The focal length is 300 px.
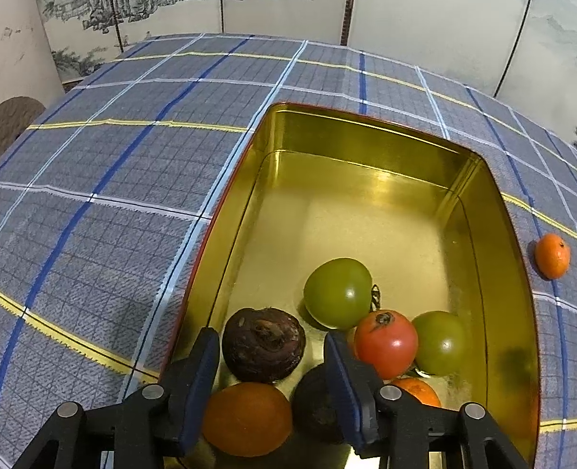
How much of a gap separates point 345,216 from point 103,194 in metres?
0.193

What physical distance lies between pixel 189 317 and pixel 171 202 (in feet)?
0.385

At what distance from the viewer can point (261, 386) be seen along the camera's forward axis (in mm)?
113

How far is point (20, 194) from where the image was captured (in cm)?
20.5

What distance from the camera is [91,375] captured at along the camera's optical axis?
4.97 inches

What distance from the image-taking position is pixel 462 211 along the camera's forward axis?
221mm

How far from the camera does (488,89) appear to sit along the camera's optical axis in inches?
26.72

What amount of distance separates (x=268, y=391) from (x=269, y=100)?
11.43 inches

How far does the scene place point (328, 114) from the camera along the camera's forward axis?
0.678 feet

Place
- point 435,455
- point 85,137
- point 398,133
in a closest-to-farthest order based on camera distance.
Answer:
point 435,455
point 398,133
point 85,137

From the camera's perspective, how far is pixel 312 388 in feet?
0.385

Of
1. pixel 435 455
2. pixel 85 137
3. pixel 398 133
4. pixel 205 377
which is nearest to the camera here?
pixel 205 377

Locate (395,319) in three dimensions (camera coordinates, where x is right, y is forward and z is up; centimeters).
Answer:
(4.9, 12.3, -3.7)

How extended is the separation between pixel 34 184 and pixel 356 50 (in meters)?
0.535

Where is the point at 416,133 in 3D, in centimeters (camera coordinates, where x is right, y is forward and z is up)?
(9.9, 20.3, 7.9)

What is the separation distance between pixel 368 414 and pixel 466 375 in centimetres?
12.5

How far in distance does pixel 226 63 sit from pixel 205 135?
0.198m

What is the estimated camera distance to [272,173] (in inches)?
8.84

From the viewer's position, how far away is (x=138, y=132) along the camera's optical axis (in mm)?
259

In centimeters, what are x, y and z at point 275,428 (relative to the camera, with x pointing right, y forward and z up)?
(-0.4, 10.2, -7.9)

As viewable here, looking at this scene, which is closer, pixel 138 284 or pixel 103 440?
pixel 103 440

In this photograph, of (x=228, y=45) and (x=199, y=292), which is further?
(x=228, y=45)

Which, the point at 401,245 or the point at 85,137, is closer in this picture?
the point at 401,245
